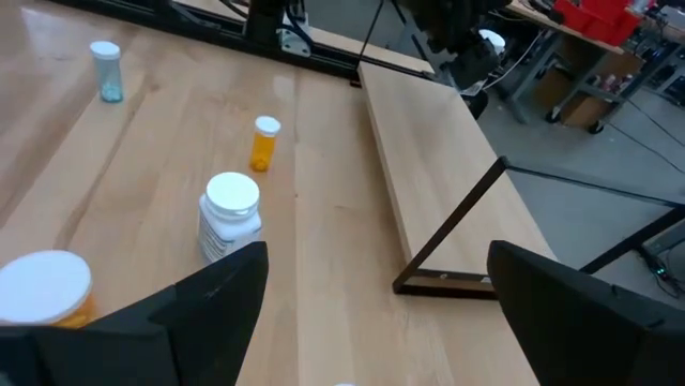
In which lateral direction, left or right, does the white bottle at pixel (229, 216) sit relative to the gripper? Reply in plain English.
The white bottle at pixel (229, 216) is positioned to the gripper's left.
Please estimate how far the white bottle at pixel (229, 216) lies ahead of the gripper tips along its pointing axis. Report lengths in centimetres. No need to be exact. Reply in plain English.
Along the tool axis, the white bottle at pixel (229, 216) sits beyond the tool tip by 14 cm.
L/R offset to the small orange bottle at pixel (263, 144) from the tips, in centimetres? No need to be exact. Reply in plain English.
I need to move sideways to line up with the small orange bottle at pixel (263, 144), and the move is 10 cm to the left.
Along the tool's pointing axis, how far past the tip is the small orange bottle at pixel (263, 144), in centimetres? No need to be exact. Reply in plain English.
The along-axis distance from the fingertips to the small orange bottle at pixel (263, 144) works out to 27 cm.
The distance from the gripper fingertips to the pale blue bottle at pixel (105, 70) is what, in centimetres? No need to be exact. Reply in plain English.
The pale blue bottle at pixel (105, 70) lies roughly 40 cm from the fingertips.
